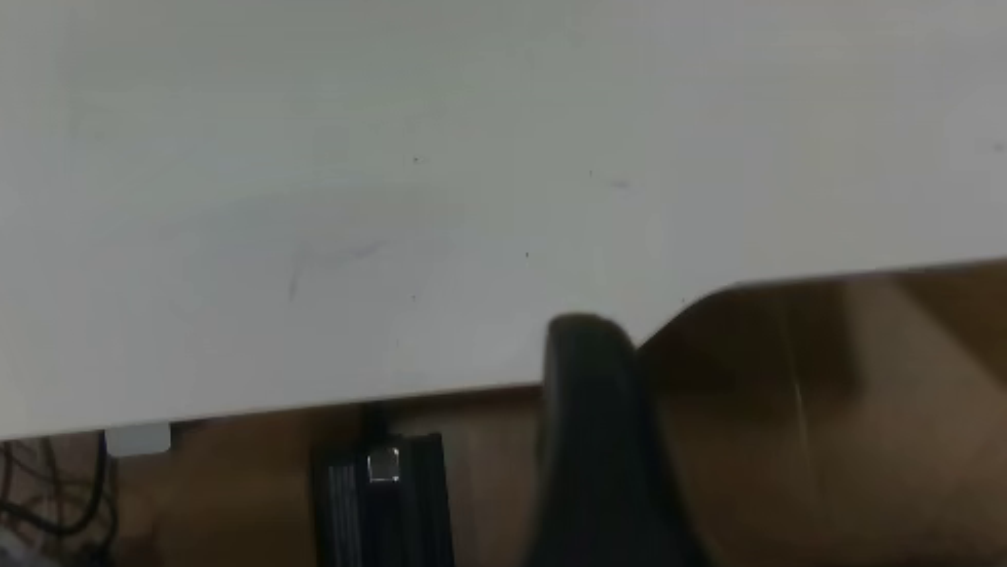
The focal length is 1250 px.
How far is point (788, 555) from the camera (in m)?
1.281
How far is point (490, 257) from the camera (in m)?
0.409
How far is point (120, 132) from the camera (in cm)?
41.7
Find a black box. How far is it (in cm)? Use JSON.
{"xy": [379, 514], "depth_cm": 120.4}
